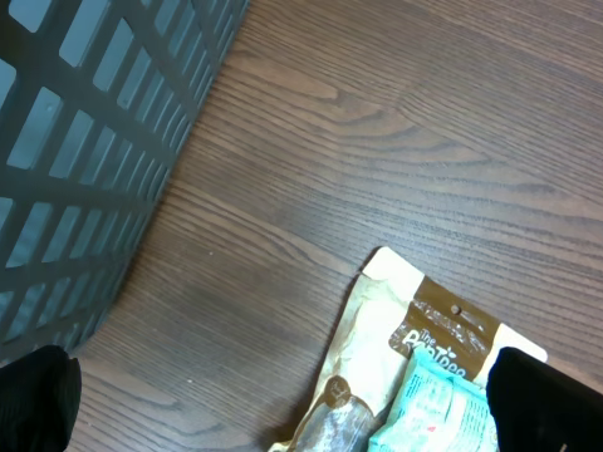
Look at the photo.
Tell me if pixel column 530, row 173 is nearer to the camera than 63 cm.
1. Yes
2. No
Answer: 1
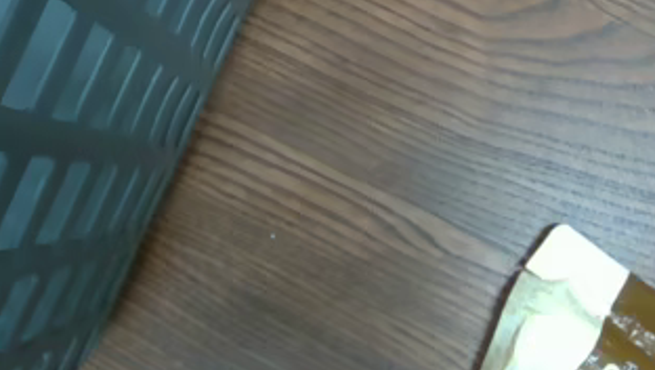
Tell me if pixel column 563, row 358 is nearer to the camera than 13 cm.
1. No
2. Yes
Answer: 1
